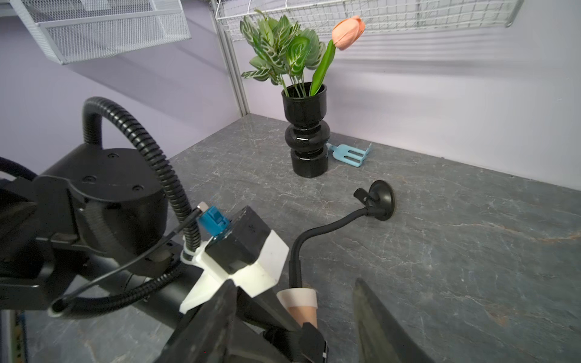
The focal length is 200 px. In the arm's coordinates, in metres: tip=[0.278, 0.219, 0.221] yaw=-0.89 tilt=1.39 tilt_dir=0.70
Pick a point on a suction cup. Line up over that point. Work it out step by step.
Suction cup: pixel (382, 199)
Spot straight below the gripper: below the picture
Gap right in the picture: about 0.134 m
Gap up in the picture: about 0.218 m
Picture right, in the arm's axes = (cos(yaw), sin(yaw)) = (cos(-0.89), sin(-0.89)) = (0.629, -0.777)
Picture up, in the arm's axes = (-sin(yaw), cos(yaw)) = (0.777, 0.629)
Move = gap right * picture right + gap up * picture up = 0.134 * (0.629, -0.777) + 0.218 * (0.777, 0.629) = (0.254, 0.033) m
New position = tip + move = (0.278, 0.219) + (0.254, 0.033) = (0.532, 0.252) m
Distance to move = sqrt(0.254^2 + 0.033^2) = 0.256 m
Lined up before moving (within 0.02 m)? 0.256 >= 0.02, so no
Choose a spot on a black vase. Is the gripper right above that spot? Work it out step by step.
Black vase: pixel (306, 141)
Spot straight below the gripper: below the picture
Gap right in the picture: about 0.014 m
Gap up in the picture: about 0.351 m
Picture right, in the arm's axes = (cos(yaw), sin(yaw)) = (cos(-0.89), sin(-0.89)) = (0.629, -0.777)
Picture up, in the arm's axes = (-sin(yaw), cos(yaw)) = (0.777, 0.629)
Move = gap right * picture right + gap up * picture up = 0.014 * (0.629, -0.777) + 0.351 * (0.777, 0.629) = (0.282, 0.210) m
New position = tip + move = (0.278, 0.219) + (0.282, 0.210) = (0.560, 0.429) m
Distance to move = sqrt(0.282^2 + 0.210^2) = 0.352 m
Lined up (within 0.02 m)? 0.352 >= 0.02, so no
